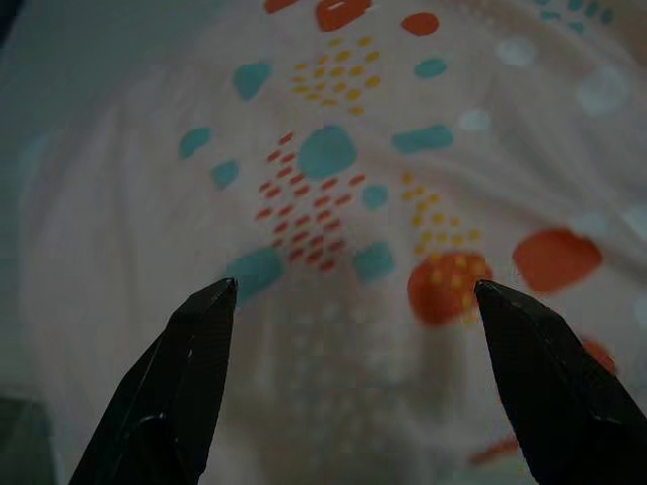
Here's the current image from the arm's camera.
Tell me if the printed fabric at pixel column 344, row 193 is beyond 0.4 m from the camera. Answer yes or no.
=> No.
depth from camera for the spot at pixel column 137, row 227
A rough figure will do.
=> 0.23 m.
Depth to the spot at pixel column 520, row 298, please. A rough figure will do.
=> 0.10 m.
